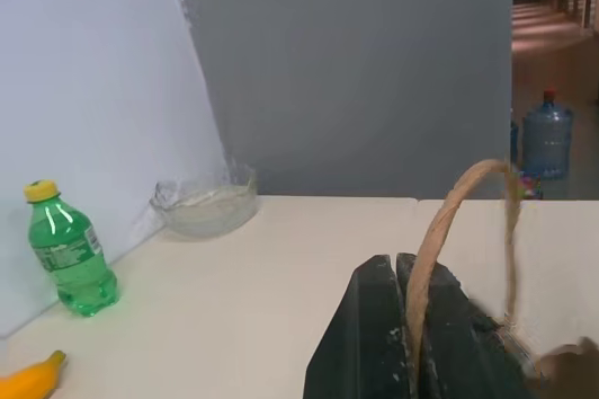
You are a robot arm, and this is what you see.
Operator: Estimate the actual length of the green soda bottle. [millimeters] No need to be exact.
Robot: 160 millimetres
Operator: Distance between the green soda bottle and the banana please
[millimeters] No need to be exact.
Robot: 156 millimetres
